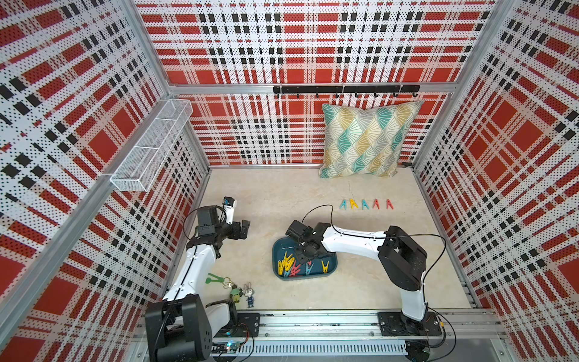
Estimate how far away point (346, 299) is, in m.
0.81
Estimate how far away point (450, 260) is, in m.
0.91
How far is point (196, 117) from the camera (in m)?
1.05
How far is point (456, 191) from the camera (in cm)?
96.0
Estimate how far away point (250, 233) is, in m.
0.98
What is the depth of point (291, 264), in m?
0.87
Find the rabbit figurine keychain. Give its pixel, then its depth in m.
(248, 292), 0.798 m
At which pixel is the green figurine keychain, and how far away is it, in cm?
(237, 292), 80.7 cm
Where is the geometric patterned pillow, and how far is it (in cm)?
(368, 141), 95.6 cm
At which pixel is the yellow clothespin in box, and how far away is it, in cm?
(285, 264), 86.6 cm
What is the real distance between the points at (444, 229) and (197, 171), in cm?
129.1
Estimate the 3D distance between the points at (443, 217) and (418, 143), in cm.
39.5
